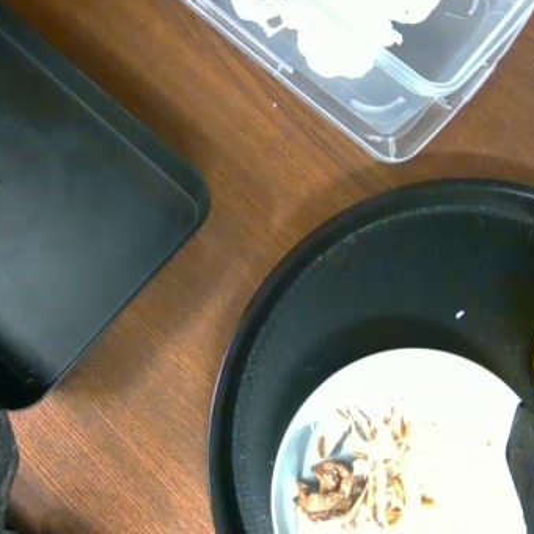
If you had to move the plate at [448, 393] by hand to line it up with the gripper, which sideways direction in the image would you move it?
Left
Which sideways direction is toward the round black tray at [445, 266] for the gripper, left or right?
Right
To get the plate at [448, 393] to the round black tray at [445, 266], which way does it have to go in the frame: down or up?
Up
